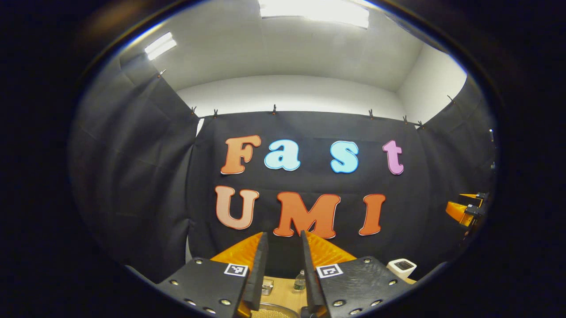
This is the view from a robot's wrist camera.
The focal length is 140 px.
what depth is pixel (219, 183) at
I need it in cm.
77.6 centimeters
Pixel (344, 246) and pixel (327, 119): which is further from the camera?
Pixel (327, 119)
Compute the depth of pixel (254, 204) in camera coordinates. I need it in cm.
68.5 centimeters
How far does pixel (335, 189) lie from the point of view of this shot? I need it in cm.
64.1 centimeters
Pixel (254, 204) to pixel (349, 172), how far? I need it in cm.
51.6 centimeters
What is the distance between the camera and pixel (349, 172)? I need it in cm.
65.3 centimeters
